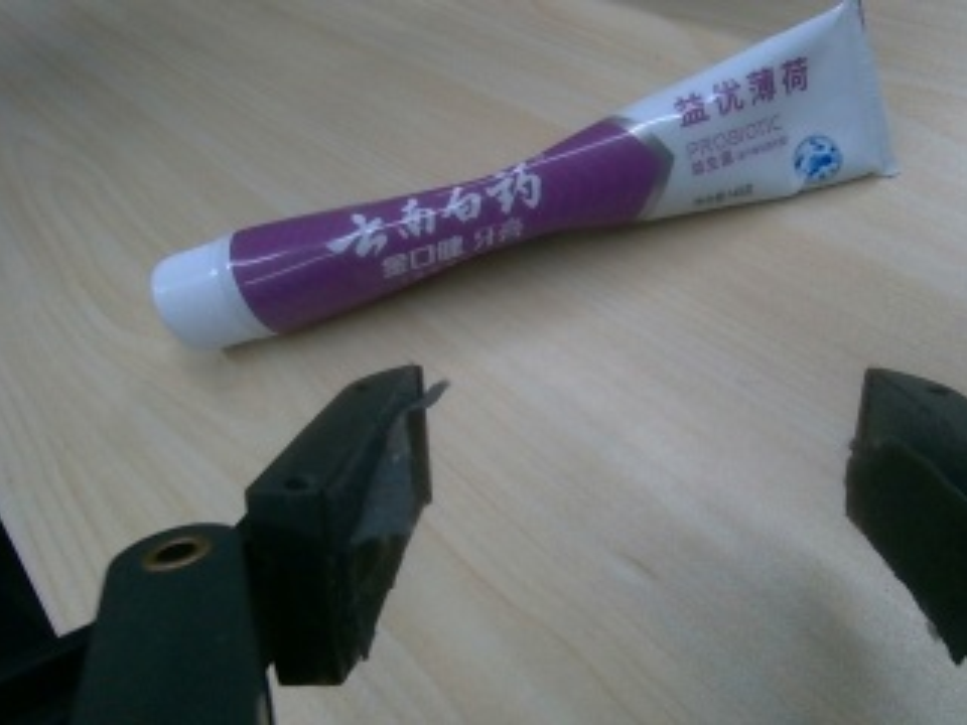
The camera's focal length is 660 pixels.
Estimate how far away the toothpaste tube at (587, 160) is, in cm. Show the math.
Physical size ≈ 19.4 cm
Edges: (156, 273), (878, 85)
Size in pixels = √((878 - 156)² + (273 - 85)²) = 746 px
Distance = focal length · physical size / size in pixels = 660 · 19.4 / 746 = 17.2 cm
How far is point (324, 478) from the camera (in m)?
0.067
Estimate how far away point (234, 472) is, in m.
0.166
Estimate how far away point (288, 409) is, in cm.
17.4
